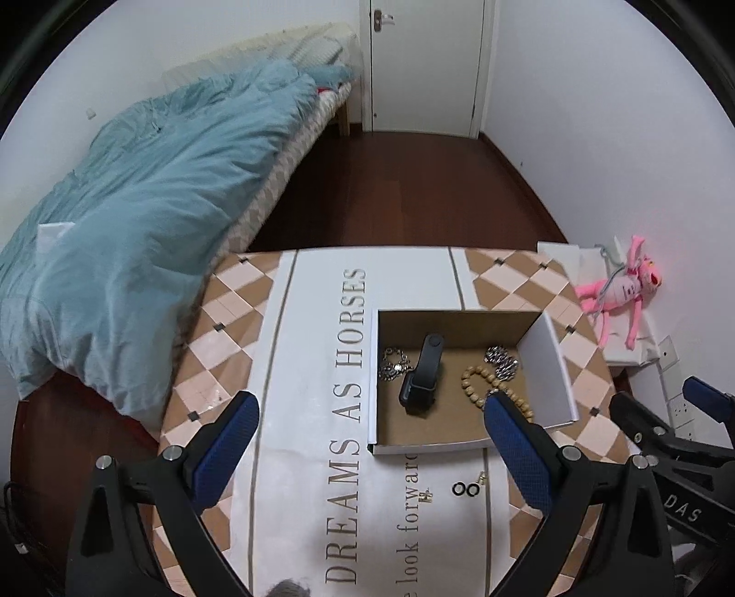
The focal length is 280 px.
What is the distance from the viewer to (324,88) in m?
1.135

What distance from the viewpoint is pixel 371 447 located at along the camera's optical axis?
0.666 ft

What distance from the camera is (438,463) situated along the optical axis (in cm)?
23.5

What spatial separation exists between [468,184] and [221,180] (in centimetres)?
136.6

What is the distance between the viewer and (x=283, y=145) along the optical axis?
0.631 metres

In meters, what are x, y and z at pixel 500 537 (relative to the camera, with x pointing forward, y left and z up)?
(0.182, -0.126, -0.216)

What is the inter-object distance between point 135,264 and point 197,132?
1.597 ft

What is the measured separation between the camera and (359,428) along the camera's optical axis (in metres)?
0.257

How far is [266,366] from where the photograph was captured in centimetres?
29.6

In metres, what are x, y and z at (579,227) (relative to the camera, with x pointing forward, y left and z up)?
(0.886, -0.868, 0.351)

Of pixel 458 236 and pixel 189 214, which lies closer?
pixel 189 214

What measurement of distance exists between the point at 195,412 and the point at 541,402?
1.222 ft

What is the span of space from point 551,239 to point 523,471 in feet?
4.555

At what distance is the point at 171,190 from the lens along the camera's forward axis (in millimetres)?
304

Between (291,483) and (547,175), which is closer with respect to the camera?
(291,483)

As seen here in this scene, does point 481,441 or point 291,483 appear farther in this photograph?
point 291,483

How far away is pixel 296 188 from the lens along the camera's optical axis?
1.354 metres

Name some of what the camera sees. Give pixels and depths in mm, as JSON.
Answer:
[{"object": "black wristband watch", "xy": [423, 377], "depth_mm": 238}]
